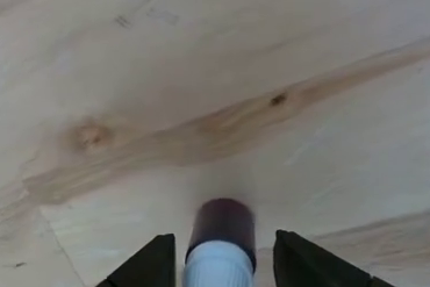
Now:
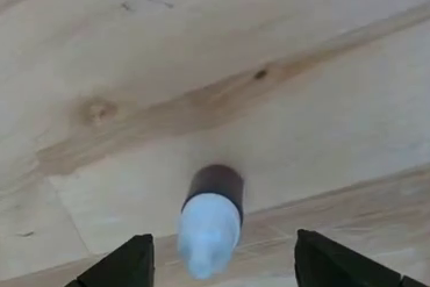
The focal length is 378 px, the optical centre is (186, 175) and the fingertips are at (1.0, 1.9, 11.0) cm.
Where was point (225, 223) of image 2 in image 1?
[237, 278]
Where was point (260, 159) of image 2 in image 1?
[275, 193]
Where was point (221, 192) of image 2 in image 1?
[231, 238]
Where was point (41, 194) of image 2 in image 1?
[31, 224]
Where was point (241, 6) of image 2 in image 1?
[254, 22]
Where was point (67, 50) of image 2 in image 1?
[55, 69]
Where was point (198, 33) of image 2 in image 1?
[205, 52]
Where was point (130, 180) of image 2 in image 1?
[129, 212]
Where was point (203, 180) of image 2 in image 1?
[210, 217]
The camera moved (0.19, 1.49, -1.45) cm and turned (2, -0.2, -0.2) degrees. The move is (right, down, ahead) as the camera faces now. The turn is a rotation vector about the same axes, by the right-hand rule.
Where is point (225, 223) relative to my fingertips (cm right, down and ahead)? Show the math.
Same point in image 1: (237, 278)
Lens distortion: small
With the camera's turn undone = (237, 278) rotated by (-2, 0.2, 0.2) degrees = (238, 293)
Disparity in y = 293 - 223 = 70 px
Pixels from centre = 293 - 175 = 118 px
Depth = (focal length × move down - pixels from centre × move ahead) / disparity = (378 × 1.49 - 118 × (-1.45)) / 70 = (563.22 - (-171.1)) / 70 = 734.32 / 70 = 10.5 cm
Right of the camera = (x - centre x) × depth / focal length = (225 - 186) × 10.5 / 378 = 1.1 cm
Down from the camera = (y - centre y) × depth / focal length = (223 - 175) × 10.5 / 378 = 1.3 cm
Offset = (right, down, depth) - fingertips = (1.1, 1.3, 10.5) - (1.0, 1.9, 11.0) = (0.1, -0.6, -0.5) cm
Between the fingers? yes
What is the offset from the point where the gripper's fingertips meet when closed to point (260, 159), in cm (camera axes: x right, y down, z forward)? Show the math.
Same point in image 1: (275, 193)
Lens distortion: small
With the camera's turn undone = (275, 193) rotated by (-2, 0.2, 0.2) degrees = (277, 207)
Disparity in y = 207 - 159 = 48 px
Pixels from centre = 207 - 175 = 32 px
Depth = (focal length × move down - pixels from centre × move ahead) / disparity = (378 × 1.49 - 32 × (-1.45)) / 48 = (563.22 - (-46.4)) / 48 = 609.62 / 48 = 12.7 cm
Right of the camera = (x - centre x) × depth / focal length = (260 - 186) × 12.7 / 378 = 2.5 cm
Down from the camera = (y - centre y) × depth / focal length = (159 - 175) × 12.7 / 378 = -0.5 cm
Offset = (right, down, depth) - fingertips = (2.5, -0.5, 12.7) - (1.0, 1.9, 11.0) = (1.5, -2.4, 1.7) cm
Between the fingers? no
